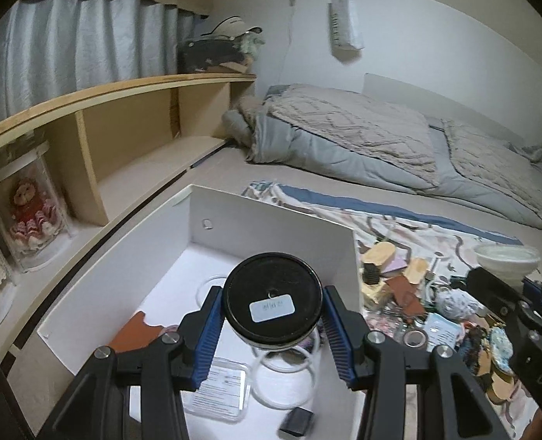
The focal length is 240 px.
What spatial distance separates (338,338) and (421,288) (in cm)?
38.3

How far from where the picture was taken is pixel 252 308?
0.331 ft

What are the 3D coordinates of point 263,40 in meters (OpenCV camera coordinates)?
(-0.036, -0.856, 0.904)

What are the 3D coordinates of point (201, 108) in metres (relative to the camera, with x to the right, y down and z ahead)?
(-0.292, -0.474, 0.907)

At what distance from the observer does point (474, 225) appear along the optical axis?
60.2cm

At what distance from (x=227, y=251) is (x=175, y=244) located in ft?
0.297

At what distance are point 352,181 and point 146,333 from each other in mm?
737

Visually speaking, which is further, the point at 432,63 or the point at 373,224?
the point at 432,63

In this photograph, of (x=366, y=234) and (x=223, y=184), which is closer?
(x=366, y=234)

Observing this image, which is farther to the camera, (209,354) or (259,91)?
(259,91)

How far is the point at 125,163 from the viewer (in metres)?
0.700

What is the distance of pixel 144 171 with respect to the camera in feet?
2.122

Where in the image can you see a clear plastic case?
(29, 214)

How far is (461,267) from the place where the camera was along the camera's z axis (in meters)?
0.412

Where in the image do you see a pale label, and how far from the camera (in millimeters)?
(273,302), 103 millimeters

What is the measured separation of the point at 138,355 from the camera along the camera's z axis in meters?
0.067

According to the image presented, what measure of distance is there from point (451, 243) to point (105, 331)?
691 mm

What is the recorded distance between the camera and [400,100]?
0.960 meters

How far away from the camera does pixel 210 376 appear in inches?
8.58
